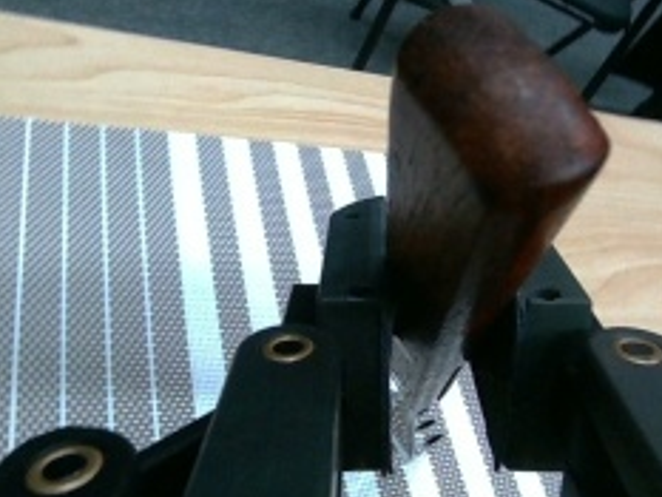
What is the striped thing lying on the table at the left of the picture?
A woven mat

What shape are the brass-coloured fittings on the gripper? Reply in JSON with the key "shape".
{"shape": "ring"}

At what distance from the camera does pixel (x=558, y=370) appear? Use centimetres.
approximately 7.7 centimetres

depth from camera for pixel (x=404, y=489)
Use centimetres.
approximately 20.7 centimetres

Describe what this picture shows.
A black gripper holds an object with a dark brown wooden handle above a striped mat on a light wooden table.

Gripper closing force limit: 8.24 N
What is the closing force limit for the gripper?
8.24 N

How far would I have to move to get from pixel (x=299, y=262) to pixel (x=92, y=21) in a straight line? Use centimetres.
approximately 105.5 centimetres

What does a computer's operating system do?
It manages the computer's hardware and lets other programs run on it.

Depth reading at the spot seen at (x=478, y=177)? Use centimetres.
approximately 5.2 centimetres

